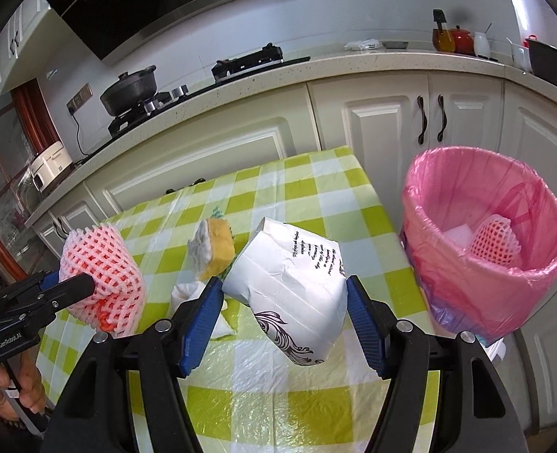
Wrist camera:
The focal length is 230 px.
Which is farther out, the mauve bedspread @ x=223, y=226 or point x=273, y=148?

I don't see any mauve bedspread in this image.

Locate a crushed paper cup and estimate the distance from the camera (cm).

x=290, y=291, 10.6 cm

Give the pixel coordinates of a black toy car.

This image doesn't seem to have a black toy car in it.

